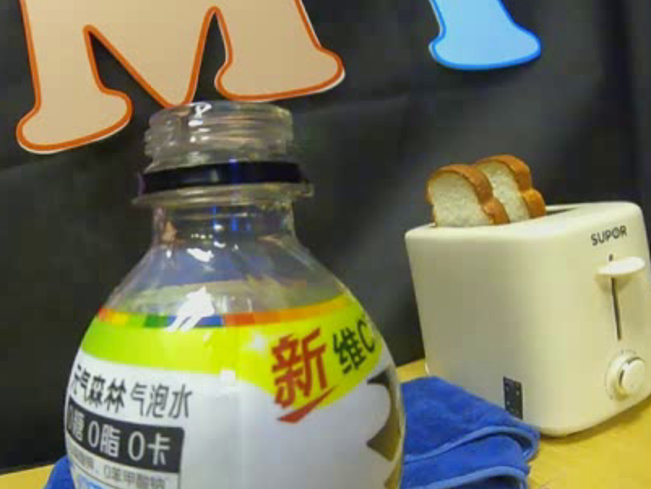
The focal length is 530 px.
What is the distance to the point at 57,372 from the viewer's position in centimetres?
54.8

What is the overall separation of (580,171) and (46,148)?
76.1cm

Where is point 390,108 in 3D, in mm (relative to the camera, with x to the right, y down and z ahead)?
(93, -215, 697)

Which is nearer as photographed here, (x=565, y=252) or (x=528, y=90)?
(x=565, y=252)

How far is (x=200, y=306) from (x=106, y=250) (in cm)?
55.2

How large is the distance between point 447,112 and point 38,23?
0.573m

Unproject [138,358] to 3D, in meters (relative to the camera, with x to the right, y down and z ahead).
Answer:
(-0.027, 0.018, 0.069)

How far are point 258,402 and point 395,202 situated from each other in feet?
2.090

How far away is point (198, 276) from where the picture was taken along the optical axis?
7.9cm

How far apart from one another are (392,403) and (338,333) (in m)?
0.018

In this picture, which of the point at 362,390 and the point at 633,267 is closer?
the point at 362,390

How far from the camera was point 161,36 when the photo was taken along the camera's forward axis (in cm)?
60.0

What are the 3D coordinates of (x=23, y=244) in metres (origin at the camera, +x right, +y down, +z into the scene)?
(-0.354, -0.008, 0.540)

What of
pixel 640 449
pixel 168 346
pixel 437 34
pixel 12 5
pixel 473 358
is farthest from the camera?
pixel 437 34

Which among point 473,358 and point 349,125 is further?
point 349,125

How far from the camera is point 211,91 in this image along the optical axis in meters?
0.618

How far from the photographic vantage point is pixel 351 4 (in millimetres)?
690

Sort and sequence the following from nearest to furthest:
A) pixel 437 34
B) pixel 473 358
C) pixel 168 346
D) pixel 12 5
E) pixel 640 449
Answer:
pixel 168 346
pixel 640 449
pixel 473 358
pixel 12 5
pixel 437 34

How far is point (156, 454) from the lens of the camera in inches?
2.52

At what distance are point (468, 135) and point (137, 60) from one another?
1.520 ft

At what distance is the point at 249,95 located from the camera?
2.080ft

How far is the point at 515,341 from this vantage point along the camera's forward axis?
1.235 ft

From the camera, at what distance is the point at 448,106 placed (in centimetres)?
72.0
